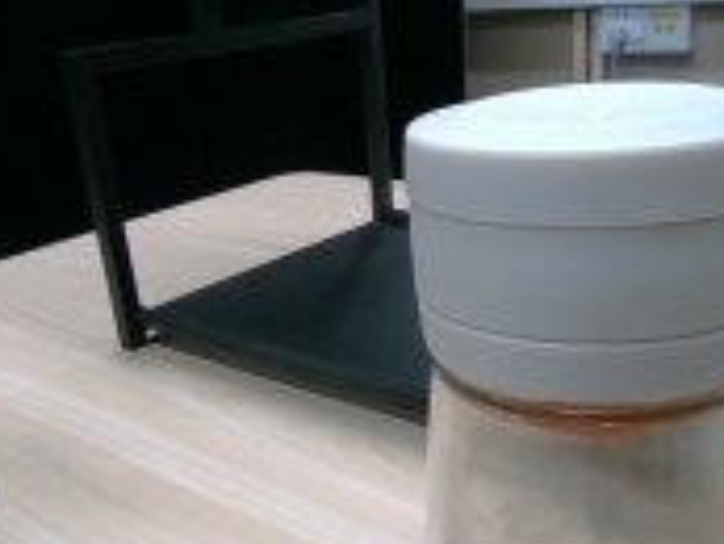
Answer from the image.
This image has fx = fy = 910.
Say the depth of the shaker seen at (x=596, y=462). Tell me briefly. In camera coordinates, the shaker seen at (x=596, y=462) has a depth of 0.130 meters.
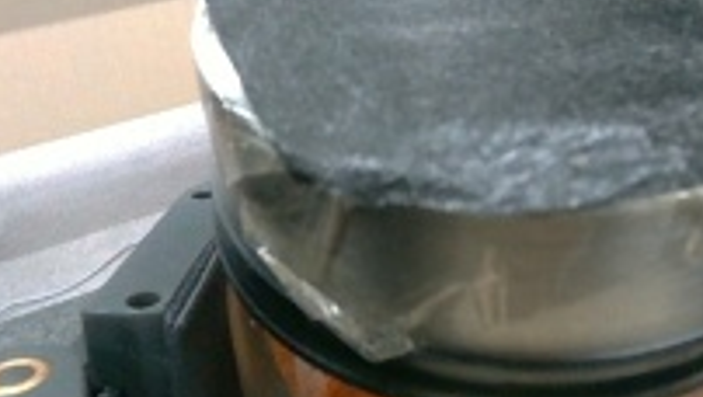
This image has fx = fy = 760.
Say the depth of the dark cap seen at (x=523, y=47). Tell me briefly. In camera coordinates, the dark cap seen at (x=523, y=47) has a depth of 0.066 meters.
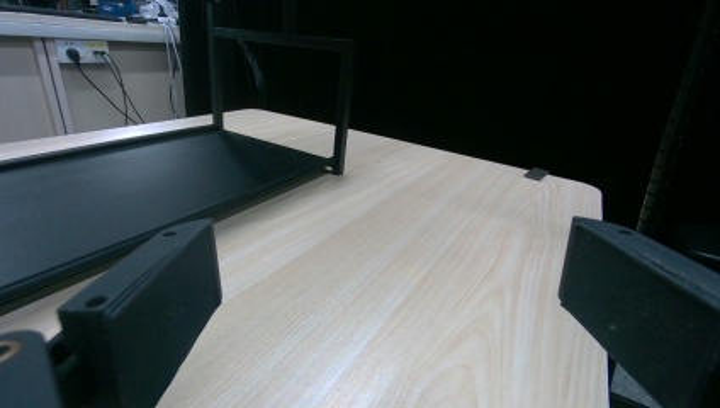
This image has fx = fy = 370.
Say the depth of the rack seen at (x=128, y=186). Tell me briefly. In camera coordinates, the rack seen at (x=128, y=186) has a depth of 0.318 meters.
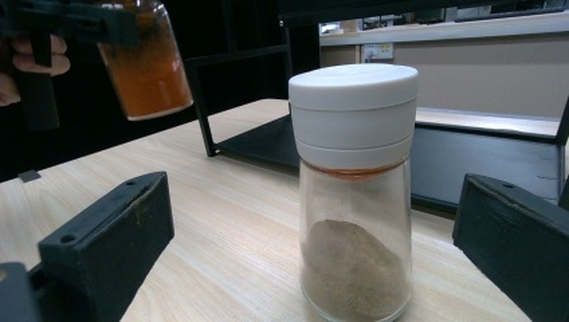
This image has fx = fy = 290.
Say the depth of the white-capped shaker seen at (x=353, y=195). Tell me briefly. In camera coordinates, the white-capped shaker seen at (x=353, y=195) has a depth of 0.129 meters.
